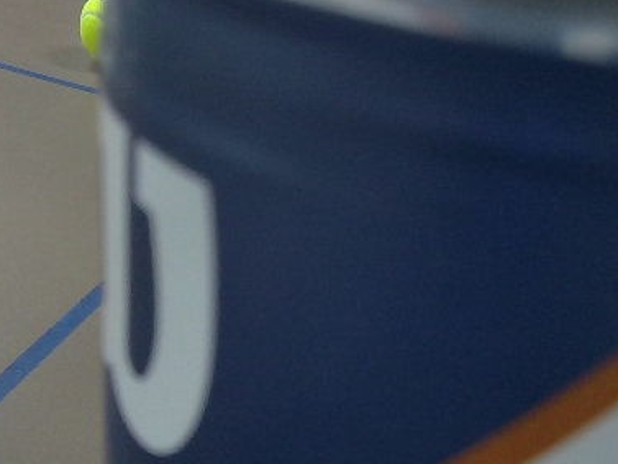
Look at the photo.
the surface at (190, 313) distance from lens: 5 inches
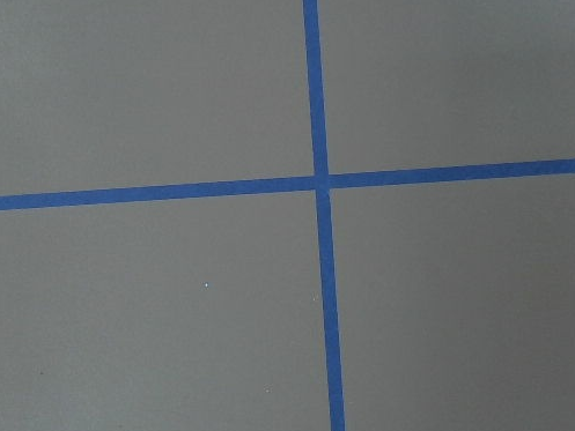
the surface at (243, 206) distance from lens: 15 inches
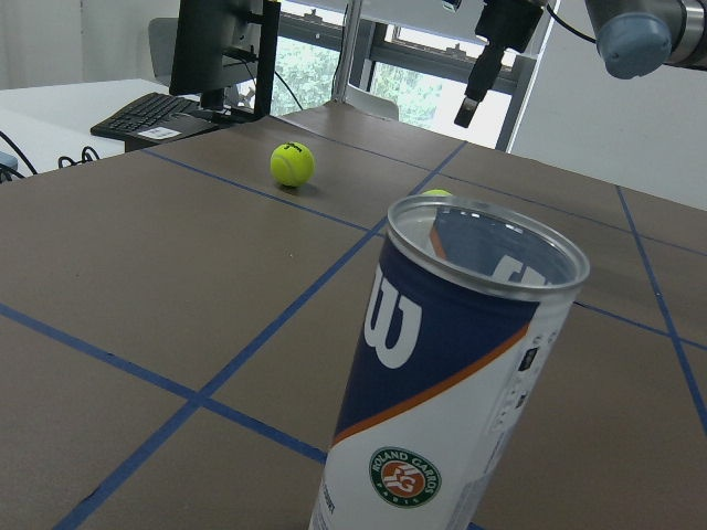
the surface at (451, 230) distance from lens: 9 inches
